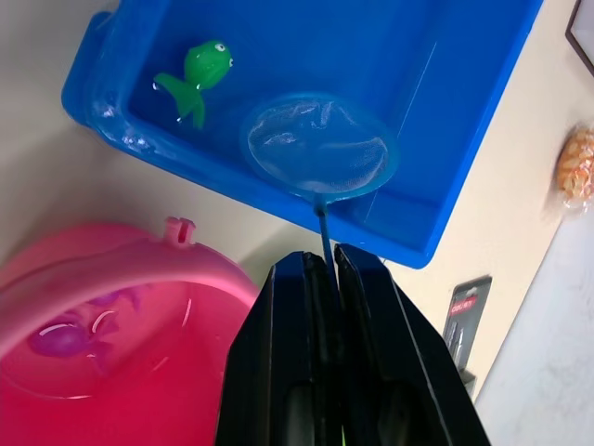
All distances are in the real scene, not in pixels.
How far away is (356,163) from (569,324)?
0.592 metres

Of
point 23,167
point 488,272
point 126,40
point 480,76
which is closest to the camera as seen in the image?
point 126,40

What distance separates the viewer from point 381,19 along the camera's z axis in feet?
0.800

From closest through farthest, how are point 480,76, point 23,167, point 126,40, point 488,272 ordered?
1. point 126,40
2. point 23,167
3. point 480,76
4. point 488,272

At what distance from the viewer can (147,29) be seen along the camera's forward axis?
107 millimetres

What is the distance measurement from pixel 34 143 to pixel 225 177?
8.3cm

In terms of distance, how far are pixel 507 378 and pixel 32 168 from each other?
27.50 inches

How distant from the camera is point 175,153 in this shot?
0.130 meters

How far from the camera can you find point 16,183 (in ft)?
0.500

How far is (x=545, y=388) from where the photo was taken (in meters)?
0.558

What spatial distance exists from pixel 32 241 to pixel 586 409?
0.699m

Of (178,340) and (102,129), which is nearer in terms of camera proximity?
(102,129)

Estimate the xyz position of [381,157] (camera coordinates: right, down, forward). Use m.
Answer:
(0.042, -0.032, 0.177)

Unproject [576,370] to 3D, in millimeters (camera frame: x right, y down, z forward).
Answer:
(424, 223, 539)

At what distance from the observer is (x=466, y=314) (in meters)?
0.457

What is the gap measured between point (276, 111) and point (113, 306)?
119mm

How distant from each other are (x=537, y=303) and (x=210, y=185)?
0.637m

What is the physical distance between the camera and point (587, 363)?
533mm

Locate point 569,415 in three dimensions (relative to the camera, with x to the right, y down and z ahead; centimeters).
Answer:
(40.5, 28.5, 53.0)

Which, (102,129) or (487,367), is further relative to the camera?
(487,367)

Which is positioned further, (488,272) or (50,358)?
(488,272)

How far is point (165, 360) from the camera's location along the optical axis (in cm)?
19.2

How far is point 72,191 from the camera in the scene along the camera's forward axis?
6.46 inches
